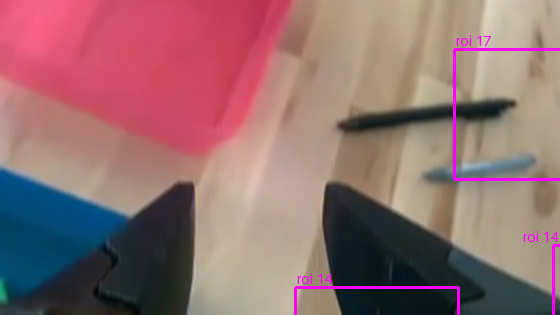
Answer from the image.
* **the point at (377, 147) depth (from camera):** 348 millimetres.
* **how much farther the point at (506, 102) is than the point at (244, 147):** 65 millimetres.
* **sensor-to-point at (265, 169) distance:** 319 millimetres.
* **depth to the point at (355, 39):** 374 millimetres.
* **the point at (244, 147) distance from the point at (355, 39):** 126 millimetres.
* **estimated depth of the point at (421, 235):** 83 millimetres.
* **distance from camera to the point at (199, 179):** 304 millimetres.
